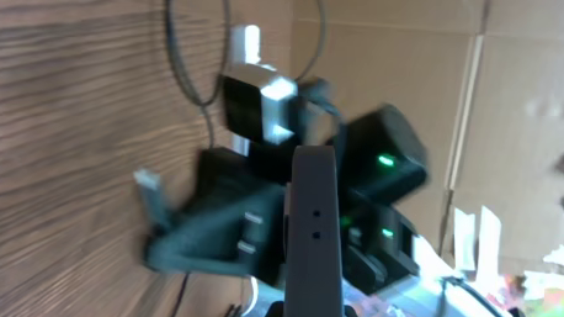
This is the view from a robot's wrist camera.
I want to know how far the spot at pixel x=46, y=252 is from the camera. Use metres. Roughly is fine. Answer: 0.30 metres
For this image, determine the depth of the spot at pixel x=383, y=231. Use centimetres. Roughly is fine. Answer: 34 centimetres
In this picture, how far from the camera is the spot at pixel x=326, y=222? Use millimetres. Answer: 90 millimetres
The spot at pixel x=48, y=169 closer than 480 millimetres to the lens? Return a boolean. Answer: True
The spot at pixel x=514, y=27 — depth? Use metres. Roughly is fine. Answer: 0.87 metres
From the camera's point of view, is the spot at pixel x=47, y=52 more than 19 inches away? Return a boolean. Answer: False
